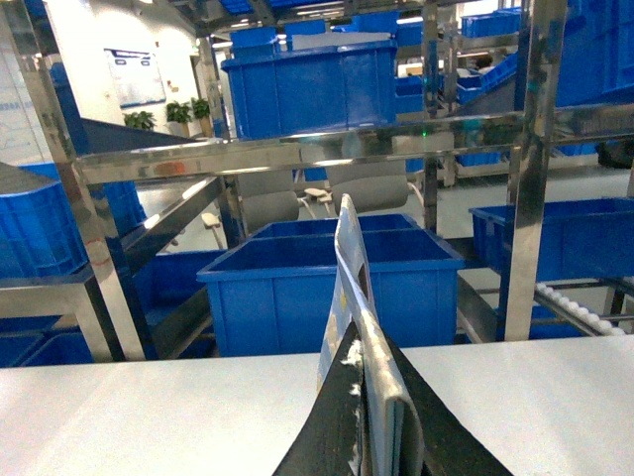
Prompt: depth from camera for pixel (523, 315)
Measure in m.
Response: 0.618 m

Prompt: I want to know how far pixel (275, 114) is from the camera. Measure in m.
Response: 0.804 m

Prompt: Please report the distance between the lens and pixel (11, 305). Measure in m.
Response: 0.672 m

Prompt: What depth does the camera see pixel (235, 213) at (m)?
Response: 1.322 m

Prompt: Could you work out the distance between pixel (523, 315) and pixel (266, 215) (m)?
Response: 1.462 m

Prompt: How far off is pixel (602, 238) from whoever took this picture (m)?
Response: 1.013 m

